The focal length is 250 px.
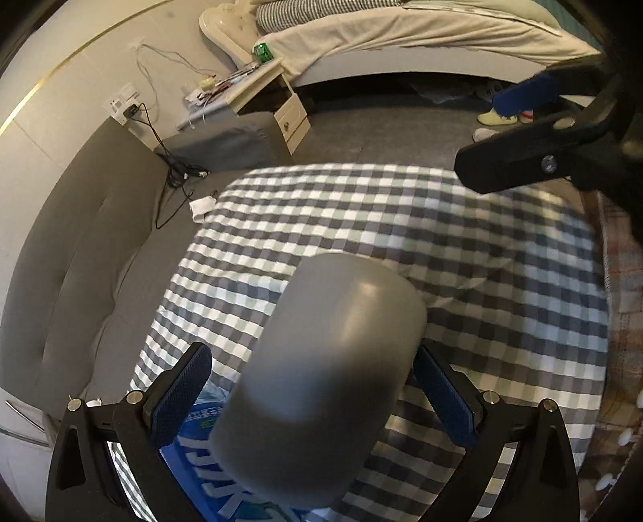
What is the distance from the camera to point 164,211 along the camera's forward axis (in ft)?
2.537

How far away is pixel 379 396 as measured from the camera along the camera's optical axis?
8.1 centimetres

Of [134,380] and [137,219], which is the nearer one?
[134,380]

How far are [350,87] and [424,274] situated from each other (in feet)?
5.927

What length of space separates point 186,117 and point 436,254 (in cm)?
123.0

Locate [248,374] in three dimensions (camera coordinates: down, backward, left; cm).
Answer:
(4.0, -9.2, 2.6)

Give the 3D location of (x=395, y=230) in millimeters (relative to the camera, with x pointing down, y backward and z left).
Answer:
(-32, -166, -59)

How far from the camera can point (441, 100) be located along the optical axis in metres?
0.978

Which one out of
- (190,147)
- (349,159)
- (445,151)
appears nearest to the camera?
(190,147)

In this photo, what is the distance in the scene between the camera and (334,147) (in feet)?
3.442

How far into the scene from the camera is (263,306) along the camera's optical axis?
17.8 cm

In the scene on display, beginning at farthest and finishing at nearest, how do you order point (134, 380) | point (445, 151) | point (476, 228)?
point (445, 151) → point (134, 380) → point (476, 228)

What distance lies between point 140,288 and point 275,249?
669mm

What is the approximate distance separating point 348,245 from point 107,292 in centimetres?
91.8

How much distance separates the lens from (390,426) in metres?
0.113

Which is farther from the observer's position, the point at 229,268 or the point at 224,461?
the point at 229,268

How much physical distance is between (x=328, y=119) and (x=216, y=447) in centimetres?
150.0

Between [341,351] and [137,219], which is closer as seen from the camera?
[341,351]

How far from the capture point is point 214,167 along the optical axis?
2.426 feet

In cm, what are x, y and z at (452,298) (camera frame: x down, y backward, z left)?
(1.4, -13.0, -8.3)

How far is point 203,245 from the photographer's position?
23.7 cm

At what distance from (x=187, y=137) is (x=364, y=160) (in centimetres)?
70.4

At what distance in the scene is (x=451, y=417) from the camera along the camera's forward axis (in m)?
0.068
